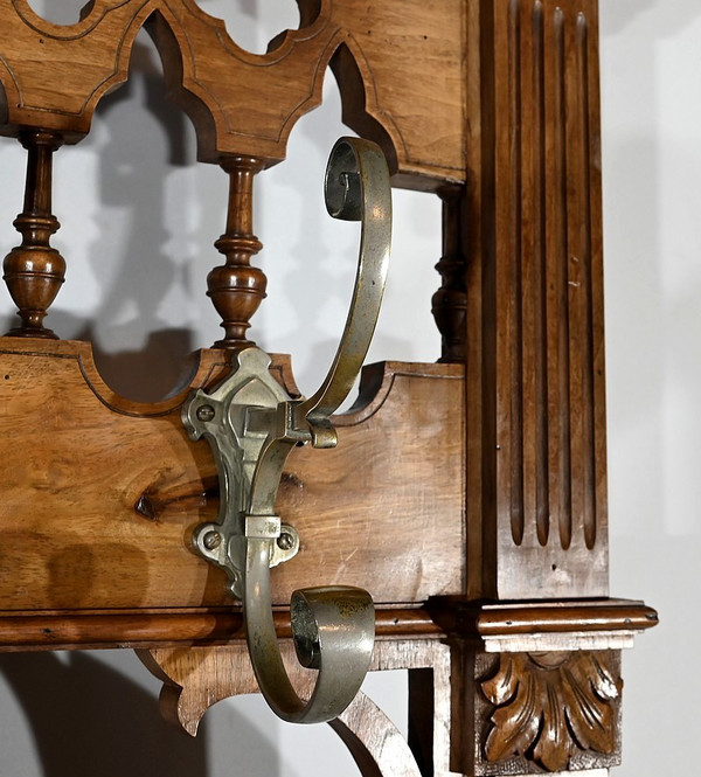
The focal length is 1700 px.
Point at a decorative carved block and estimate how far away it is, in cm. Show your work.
Position in the image: (553, 710)
Endpoints: (488, 722), (619, 699)
Span in pixels = √((619 - 488)² + (722 - 699)²) = 133 px
Actual span ≈ 6.1 cm
Depth = focal length · actual span / span in pixels = 1700 · 6.1 / 133 = 78.0 cm
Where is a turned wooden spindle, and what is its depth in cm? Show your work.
Position in the image: (237, 250)
Endpoints: (235, 348), (242, 157)
Span in pixels = √((242 - 235)² + (348 - 157)²) = 191 px
Actual span ≈ 8.6 cm
Depth = focal length · actual span / span in pixels = 1700 · 8.6 / 191 = 76.5 cm
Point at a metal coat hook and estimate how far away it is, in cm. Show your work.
Position in the image: (266, 446)
Endpoints: (276, 713), (341, 138)
Span in pixels = √((341 - 276)² + (713 - 138)²) = 579 px
Actual span ≈ 24.1 cm
Depth = focal length · actual span / span in pixels = 1700 · 24.1 / 579 = 70.8 cm
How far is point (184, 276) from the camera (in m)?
0.942
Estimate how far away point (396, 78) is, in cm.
79.3
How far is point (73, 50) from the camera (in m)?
0.735
